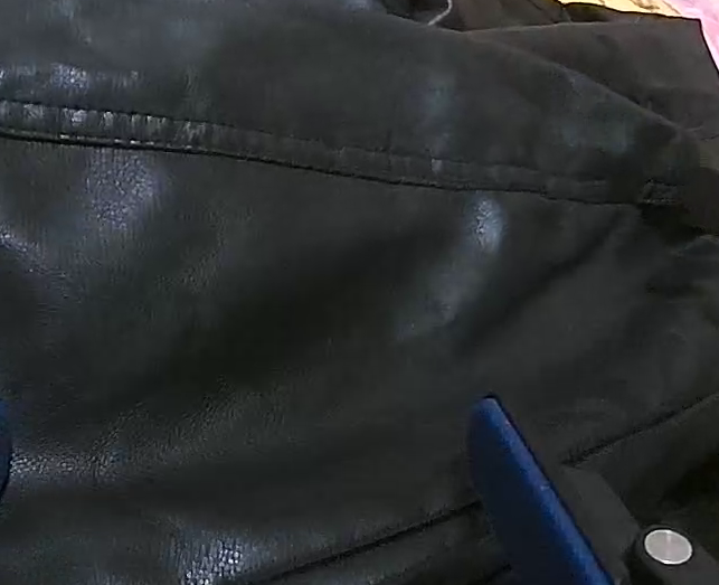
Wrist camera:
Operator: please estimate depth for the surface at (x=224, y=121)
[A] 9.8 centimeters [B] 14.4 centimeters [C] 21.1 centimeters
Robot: [B]
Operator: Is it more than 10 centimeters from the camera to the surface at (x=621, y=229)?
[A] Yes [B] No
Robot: [A]
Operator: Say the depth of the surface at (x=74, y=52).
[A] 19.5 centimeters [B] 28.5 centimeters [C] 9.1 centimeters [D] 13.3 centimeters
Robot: [D]
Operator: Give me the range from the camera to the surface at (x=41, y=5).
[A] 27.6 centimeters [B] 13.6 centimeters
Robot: [B]
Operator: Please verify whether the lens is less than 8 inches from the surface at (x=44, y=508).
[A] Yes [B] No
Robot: [A]
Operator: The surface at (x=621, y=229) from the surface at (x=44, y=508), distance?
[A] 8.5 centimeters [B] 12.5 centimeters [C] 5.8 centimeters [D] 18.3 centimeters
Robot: [D]
